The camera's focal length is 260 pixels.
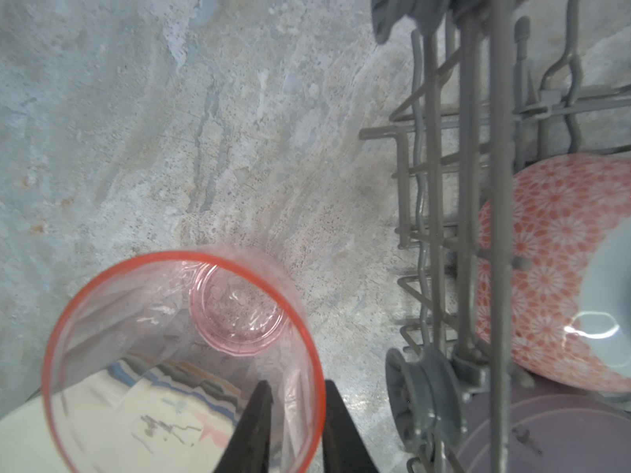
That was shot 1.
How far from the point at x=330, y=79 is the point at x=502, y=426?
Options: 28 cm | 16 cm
16 cm
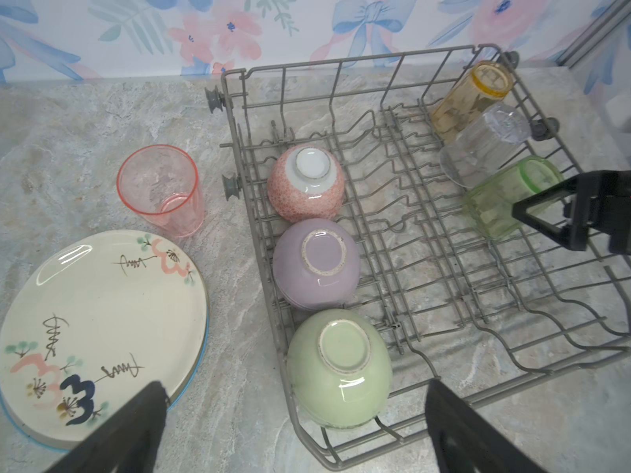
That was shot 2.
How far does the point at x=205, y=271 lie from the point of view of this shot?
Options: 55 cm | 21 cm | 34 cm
34 cm
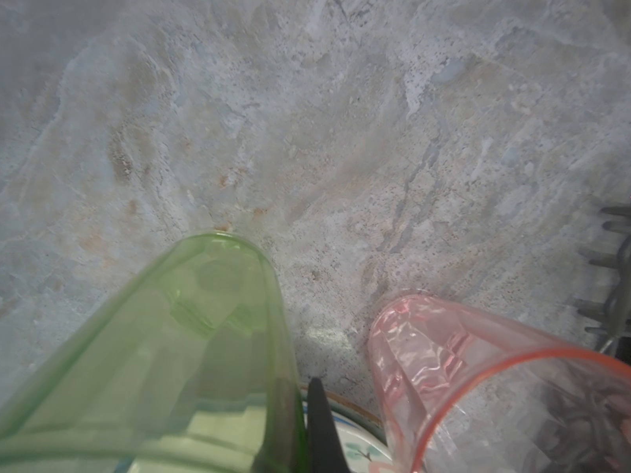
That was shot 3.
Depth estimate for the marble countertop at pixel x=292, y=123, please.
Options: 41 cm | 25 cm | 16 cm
16 cm
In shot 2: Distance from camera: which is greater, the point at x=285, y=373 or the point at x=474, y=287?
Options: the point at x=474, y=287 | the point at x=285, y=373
the point at x=474, y=287
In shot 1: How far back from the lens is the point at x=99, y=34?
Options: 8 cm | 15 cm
15 cm
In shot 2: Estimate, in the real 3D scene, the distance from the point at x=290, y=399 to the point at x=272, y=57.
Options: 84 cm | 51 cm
51 cm
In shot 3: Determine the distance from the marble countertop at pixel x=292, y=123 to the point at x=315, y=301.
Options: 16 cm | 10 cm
10 cm
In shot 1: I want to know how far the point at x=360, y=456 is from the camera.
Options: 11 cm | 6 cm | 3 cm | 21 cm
6 cm
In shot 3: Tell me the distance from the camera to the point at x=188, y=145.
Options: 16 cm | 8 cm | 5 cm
16 cm
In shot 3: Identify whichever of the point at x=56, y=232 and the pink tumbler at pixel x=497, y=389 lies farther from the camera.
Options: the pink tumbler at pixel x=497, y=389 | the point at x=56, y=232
the pink tumbler at pixel x=497, y=389
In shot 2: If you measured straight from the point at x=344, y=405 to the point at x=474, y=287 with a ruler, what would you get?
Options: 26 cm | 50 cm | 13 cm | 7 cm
26 cm
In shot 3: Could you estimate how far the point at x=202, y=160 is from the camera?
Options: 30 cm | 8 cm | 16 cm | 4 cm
16 cm
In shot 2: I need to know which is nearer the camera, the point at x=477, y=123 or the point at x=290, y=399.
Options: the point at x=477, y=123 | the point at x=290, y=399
the point at x=290, y=399
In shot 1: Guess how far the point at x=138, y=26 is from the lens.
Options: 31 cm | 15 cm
15 cm
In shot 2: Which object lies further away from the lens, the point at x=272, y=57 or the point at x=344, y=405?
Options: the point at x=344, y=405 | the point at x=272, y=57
the point at x=272, y=57
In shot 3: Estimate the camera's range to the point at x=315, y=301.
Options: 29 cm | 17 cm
17 cm
